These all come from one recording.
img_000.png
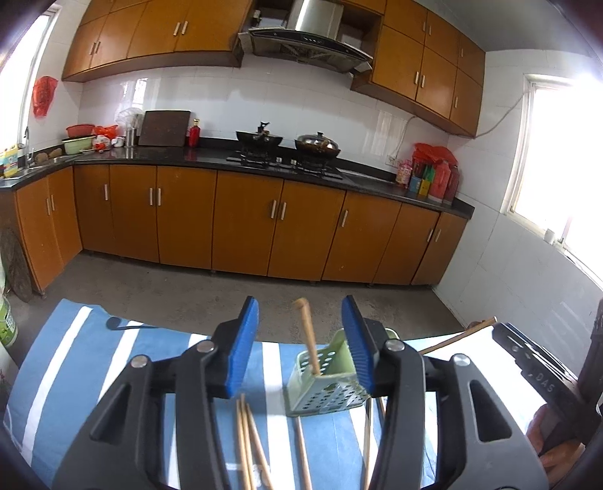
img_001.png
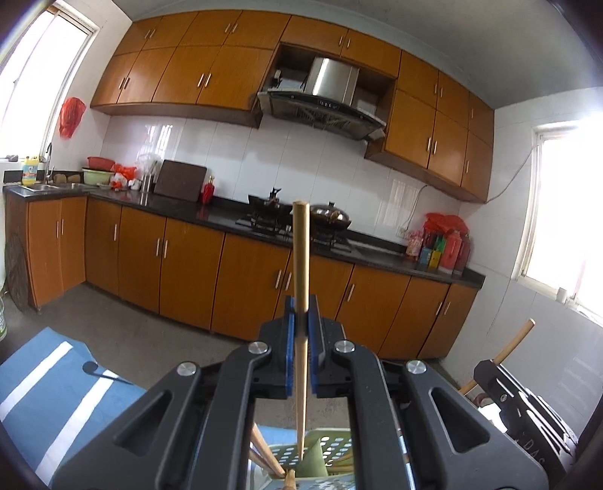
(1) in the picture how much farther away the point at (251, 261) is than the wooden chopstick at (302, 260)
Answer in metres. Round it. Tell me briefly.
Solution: Roughly 1.2 m farther from the camera.
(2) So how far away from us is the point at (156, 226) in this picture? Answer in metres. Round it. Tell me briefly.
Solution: Depth: 1.2 m.
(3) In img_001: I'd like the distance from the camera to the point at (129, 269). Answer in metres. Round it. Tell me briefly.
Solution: It's roughly 1.2 m from the lens.
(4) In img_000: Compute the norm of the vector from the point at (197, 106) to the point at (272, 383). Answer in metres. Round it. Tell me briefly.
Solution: Roughly 1.8 m in a straight line.
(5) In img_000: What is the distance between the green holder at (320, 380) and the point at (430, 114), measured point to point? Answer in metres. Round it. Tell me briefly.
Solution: Close to 2.0 m.
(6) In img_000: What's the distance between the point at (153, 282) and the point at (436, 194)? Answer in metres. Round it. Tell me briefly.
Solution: About 2.2 m, straight-line.
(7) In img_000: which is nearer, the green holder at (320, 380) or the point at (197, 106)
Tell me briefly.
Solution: The green holder at (320, 380) is the nearer one.
